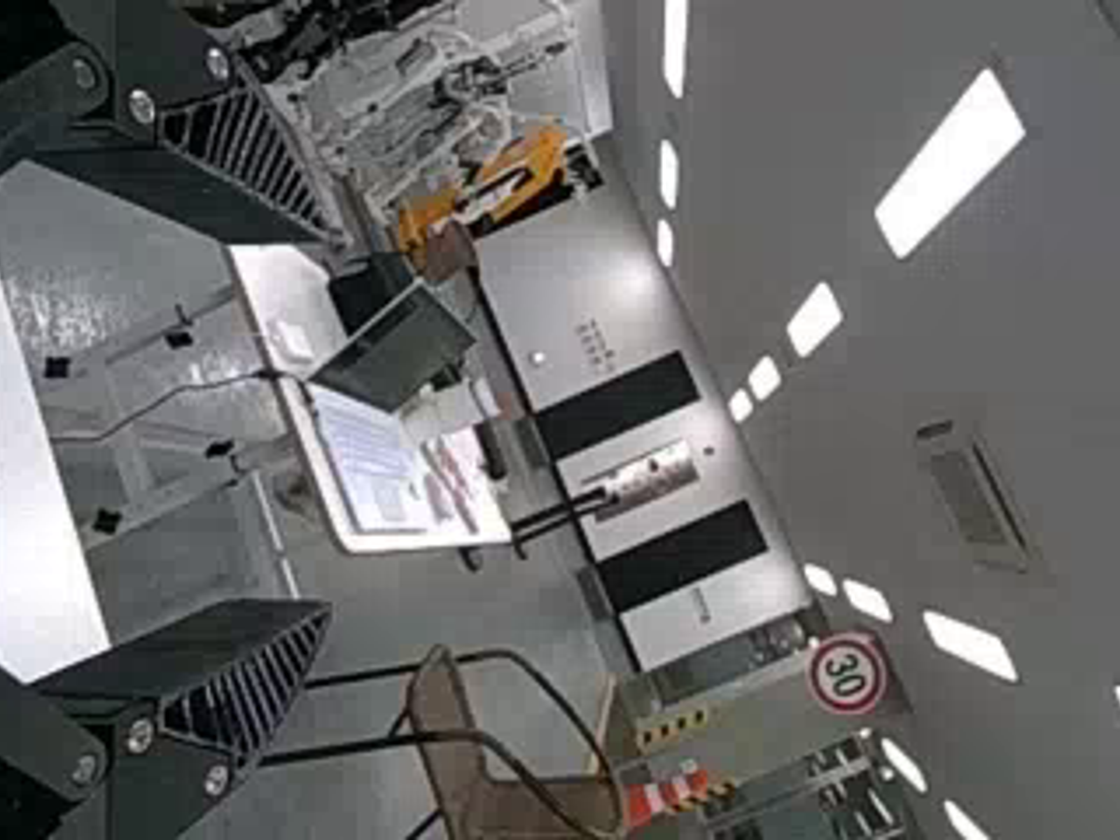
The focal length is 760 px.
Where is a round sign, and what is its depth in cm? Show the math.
Pixel: (845, 673)
Opposite edges: (806, 672), (890, 672)
Size in pixels = 890 − 806 = 84 px
Real size ≈ 50.3 cm
Distance from the camera = focal length × real size ÷ size in pixels = 760 × 50.3 ÷ 84 = 455.1 cm
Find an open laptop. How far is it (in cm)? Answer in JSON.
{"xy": [400, 344], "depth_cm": 126.2}
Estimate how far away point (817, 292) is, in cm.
502.8
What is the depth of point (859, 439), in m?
5.553
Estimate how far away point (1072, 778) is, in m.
4.355
